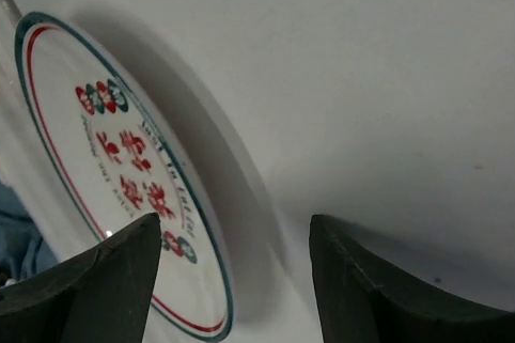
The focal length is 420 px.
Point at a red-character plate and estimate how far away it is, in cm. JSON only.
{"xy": [123, 166], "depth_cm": 25.8}
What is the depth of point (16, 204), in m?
0.87
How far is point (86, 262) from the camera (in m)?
0.10
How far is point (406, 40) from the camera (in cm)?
9.2
